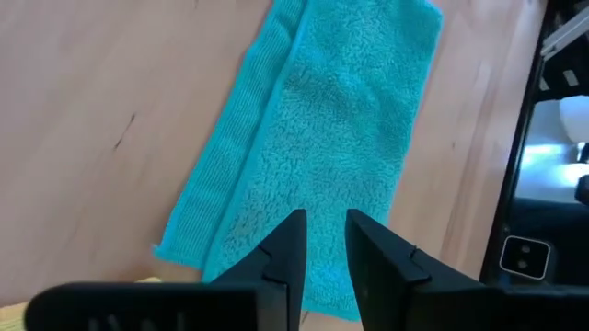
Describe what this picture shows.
A folded teal cloth lies on a light wooden surface in front of a black gripper, with part of something yellow at the lower left and dark, shiny equipment at the right.
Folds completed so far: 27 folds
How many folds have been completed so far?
27 folds have been completed so far.
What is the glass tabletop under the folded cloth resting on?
The tabletop under the folded cloth looks like wood, not glass.
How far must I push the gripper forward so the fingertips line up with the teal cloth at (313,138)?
12.1 cm
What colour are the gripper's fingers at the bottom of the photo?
The gripper's fingers are black.
